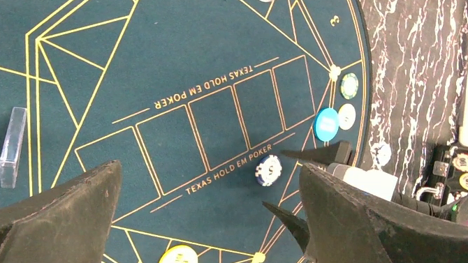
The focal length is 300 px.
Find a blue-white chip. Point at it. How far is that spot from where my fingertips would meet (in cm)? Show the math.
Where the fingertips would meet: at (208, 167), depth ≈ 14.9 cm
Blue-white chip: at (269, 169), depth ≈ 40.9 cm
Forward = object depth - fingertip depth = 40.9 - 14.9 = 26.0 cm
Right of the fingertips ≈ 7.8 cm
Down from the fingertips ≈ 3.3 cm
Total distance = √(forward² + right² + down²) = √(26.0² + 7.8² + 3.3²) = 27.3 cm
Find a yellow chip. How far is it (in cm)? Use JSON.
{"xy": [178, 261], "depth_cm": 36.0}
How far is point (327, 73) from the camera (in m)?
0.441
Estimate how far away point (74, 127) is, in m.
0.284
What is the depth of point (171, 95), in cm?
32.6
